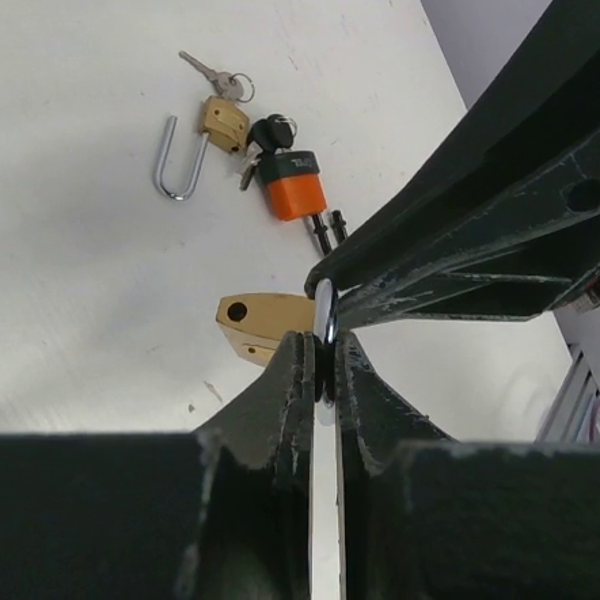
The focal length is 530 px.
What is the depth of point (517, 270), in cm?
16.5
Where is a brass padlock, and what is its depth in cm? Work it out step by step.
Pixel: (224, 121)
Edges: (220, 149), (230, 101)
Apparent size = √((230 − 220)² + (149 − 101)²) = 49 px
Actual size ≈ 3.1 cm
Distance = focal length × actual size / apparent size = 530 × 3.1 / 49 = 33.5 cm
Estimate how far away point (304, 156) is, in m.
0.36
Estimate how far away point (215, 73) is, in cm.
34.7
